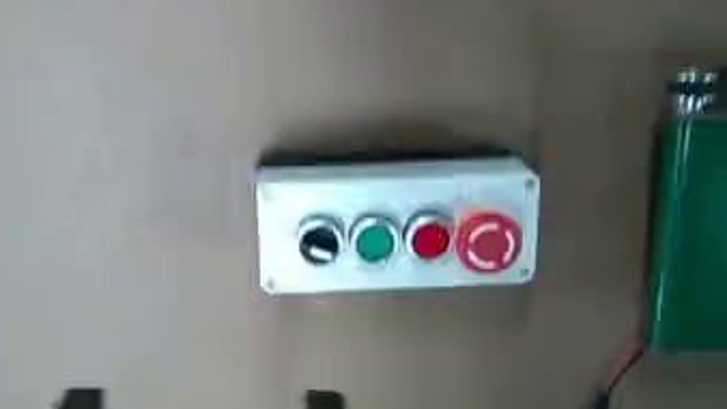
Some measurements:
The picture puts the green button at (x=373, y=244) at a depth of 49.7 cm.
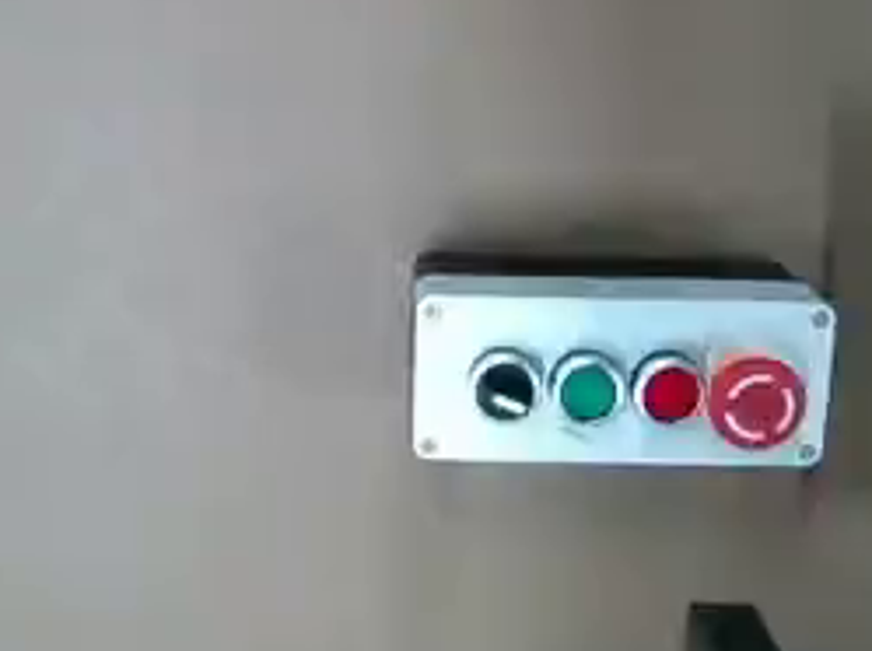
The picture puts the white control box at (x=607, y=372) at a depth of 54.7 cm.
